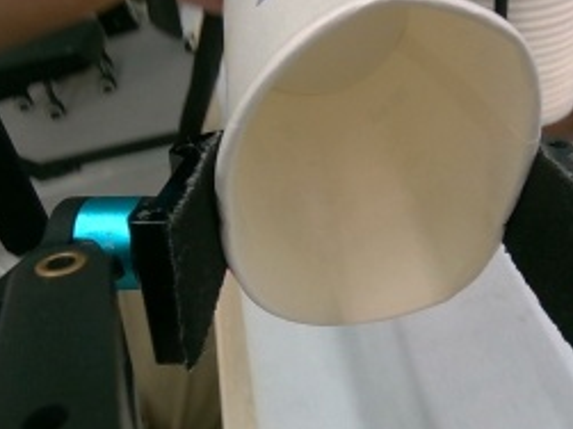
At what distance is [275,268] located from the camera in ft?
0.327

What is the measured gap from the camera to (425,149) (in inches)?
4.43

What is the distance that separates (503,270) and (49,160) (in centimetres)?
175.5

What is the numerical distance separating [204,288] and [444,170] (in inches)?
2.27

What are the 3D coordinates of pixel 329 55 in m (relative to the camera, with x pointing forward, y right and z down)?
(0.132, 0.012, -0.043)

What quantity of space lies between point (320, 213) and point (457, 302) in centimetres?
13.7

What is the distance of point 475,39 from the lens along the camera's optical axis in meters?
0.085

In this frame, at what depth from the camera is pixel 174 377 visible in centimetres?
37.6

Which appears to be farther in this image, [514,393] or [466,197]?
[514,393]

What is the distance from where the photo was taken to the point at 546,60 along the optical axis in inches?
10.09

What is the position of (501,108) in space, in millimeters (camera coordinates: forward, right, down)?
(89, 40, -20)

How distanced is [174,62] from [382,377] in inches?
83.76

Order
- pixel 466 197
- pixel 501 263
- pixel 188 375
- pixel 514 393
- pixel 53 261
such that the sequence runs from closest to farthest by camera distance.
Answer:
pixel 53 261 → pixel 466 197 → pixel 514 393 → pixel 501 263 → pixel 188 375

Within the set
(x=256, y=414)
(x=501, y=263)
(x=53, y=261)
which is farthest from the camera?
(x=501, y=263)

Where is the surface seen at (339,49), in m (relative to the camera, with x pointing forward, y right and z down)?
(0.130, 0.014, -0.044)

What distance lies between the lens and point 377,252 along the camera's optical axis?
4.35 inches

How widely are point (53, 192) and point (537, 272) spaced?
175.3 cm

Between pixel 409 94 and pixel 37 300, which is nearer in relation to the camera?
pixel 37 300

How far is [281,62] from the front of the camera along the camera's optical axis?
7.1cm

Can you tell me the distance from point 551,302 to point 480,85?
0.042m

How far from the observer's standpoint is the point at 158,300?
0.244 feet

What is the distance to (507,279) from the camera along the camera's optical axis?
0.227 meters

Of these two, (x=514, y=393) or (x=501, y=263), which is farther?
(x=501, y=263)
